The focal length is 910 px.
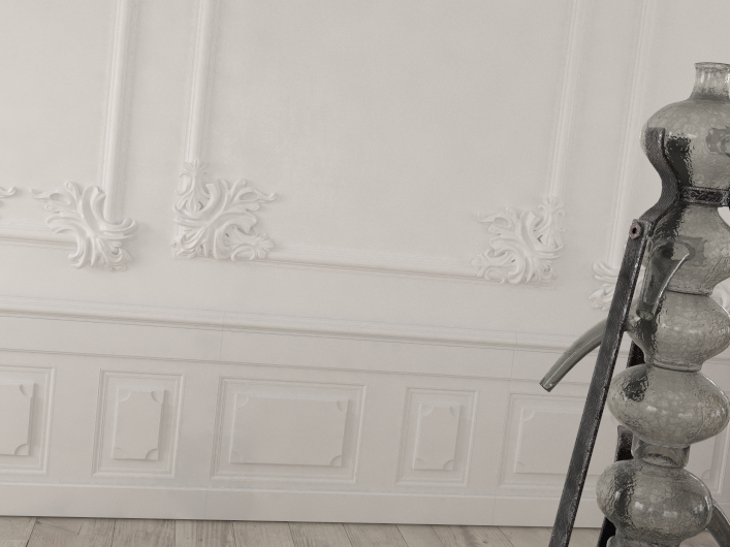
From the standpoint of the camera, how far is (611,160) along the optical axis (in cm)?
368

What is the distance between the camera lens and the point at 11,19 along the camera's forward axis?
10.4 ft

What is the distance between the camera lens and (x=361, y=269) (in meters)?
3.52

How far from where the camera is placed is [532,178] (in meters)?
3.62

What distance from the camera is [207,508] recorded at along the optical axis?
11.5 ft

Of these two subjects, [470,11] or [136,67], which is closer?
[136,67]

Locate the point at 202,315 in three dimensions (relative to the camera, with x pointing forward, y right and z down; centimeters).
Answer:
(341, -60, 15)

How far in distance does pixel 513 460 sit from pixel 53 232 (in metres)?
2.02

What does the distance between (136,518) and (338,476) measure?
778mm

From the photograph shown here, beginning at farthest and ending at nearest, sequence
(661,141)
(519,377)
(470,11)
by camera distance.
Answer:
(519,377)
(470,11)
(661,141)

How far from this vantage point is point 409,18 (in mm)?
3434

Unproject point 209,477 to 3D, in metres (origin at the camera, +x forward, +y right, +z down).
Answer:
(3.51, -0.59, 0.78)

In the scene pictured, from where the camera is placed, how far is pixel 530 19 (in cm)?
353

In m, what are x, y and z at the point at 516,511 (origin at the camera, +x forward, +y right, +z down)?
(3.78, 0.63, 0.98)

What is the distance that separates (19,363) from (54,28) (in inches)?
47.3

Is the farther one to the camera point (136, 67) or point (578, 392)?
point (578, 392)

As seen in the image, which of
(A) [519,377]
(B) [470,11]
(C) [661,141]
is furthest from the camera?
(A) [519,377]

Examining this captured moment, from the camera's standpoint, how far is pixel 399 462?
3665 mm

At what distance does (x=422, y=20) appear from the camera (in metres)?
3.44

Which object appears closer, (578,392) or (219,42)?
(219,42)

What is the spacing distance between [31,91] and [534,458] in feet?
7.88

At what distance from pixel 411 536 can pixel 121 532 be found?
3.60 ft

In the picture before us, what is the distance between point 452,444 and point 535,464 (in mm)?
373
